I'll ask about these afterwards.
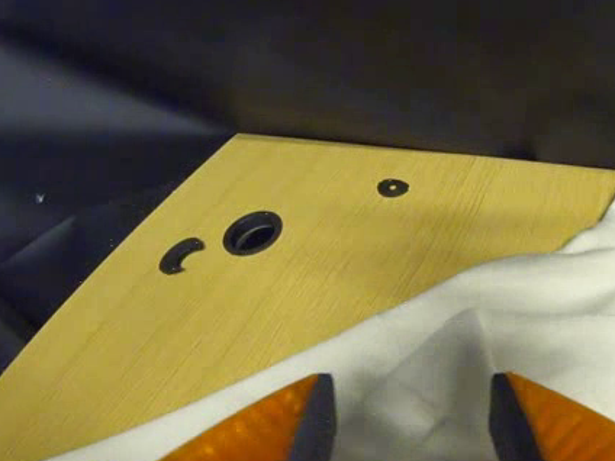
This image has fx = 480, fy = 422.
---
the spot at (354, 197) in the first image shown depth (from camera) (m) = 0.386
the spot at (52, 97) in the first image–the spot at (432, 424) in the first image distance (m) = 0.531
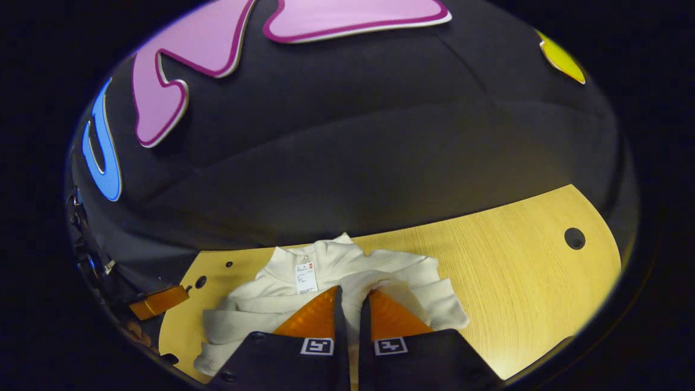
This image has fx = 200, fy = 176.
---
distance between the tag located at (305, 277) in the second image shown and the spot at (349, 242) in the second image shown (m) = 0.108
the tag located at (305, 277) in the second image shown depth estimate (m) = 0.300
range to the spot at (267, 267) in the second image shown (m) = 0.339
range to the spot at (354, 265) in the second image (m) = 0.288
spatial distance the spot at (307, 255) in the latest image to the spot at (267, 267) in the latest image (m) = 0.092
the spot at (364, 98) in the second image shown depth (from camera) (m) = 0.148
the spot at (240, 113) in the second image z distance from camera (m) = 0.145
